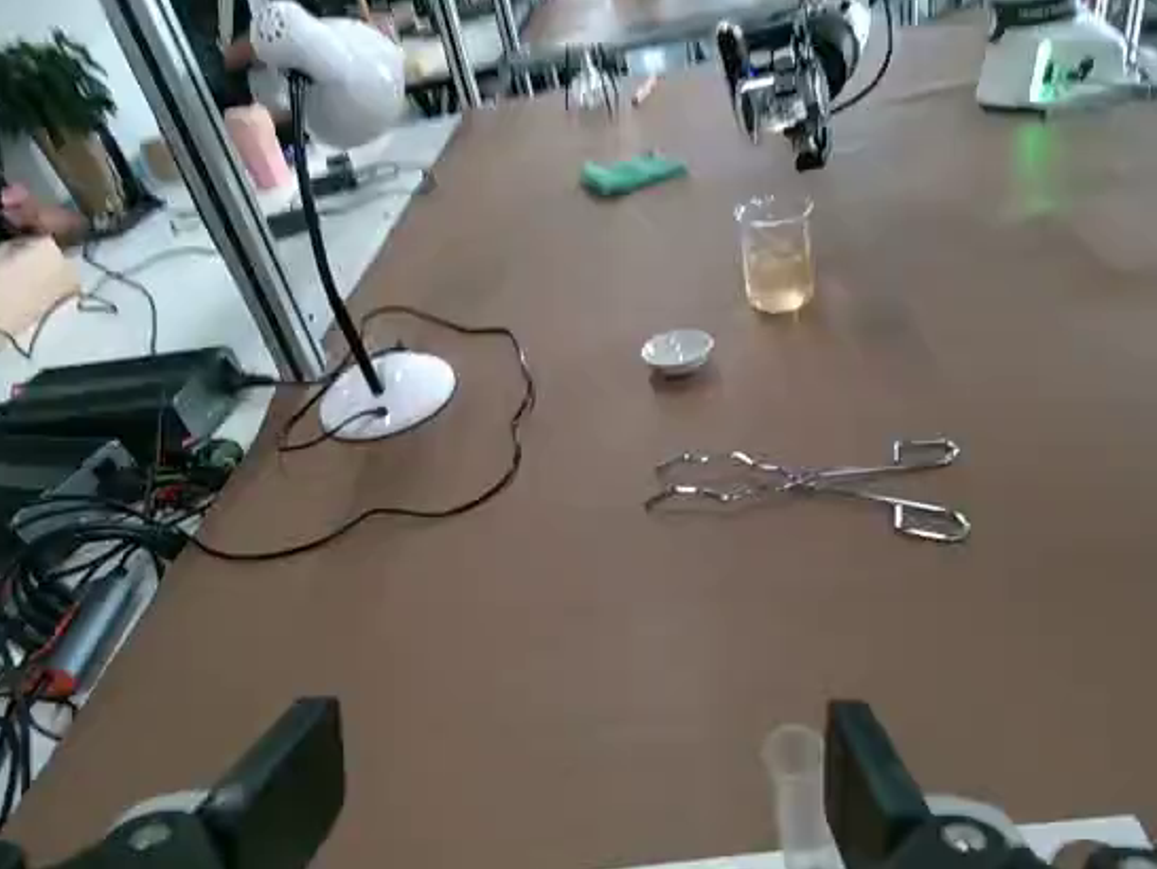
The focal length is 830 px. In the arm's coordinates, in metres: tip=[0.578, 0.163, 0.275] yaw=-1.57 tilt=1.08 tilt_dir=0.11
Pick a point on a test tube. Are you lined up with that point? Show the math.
Test tube: pixel (793, 749)
Spot straight below the gripper: below the image
Offset right in the image ≈ 0.038 m
Offset up in the image ≈ 0.165 m
Image right, in the arm's axes = (cos(yaw), sin(yaw)) = (cos(-1.57), sin(-1.57)) = (0.001, -1.000)
Image up, in the arm's axes = (-sin(yaw), cos(yaw)) = (1.000, 0.001)
Move = offset right × image right + offset up × image up = 0.038 × (0.001, -1.000) + 0.165 × (1.000, 0.001) = (0.165, -0.038) m
Target = tip + move = (0.578, 0.163) + (0.165, -0.038) = (0.743, 0.125) m
Length of the move = √(0.165² + (-0.038)²) = 0.169 m
Lined up (within 0.02 m)? 0.169 ≥ 0.02, so no
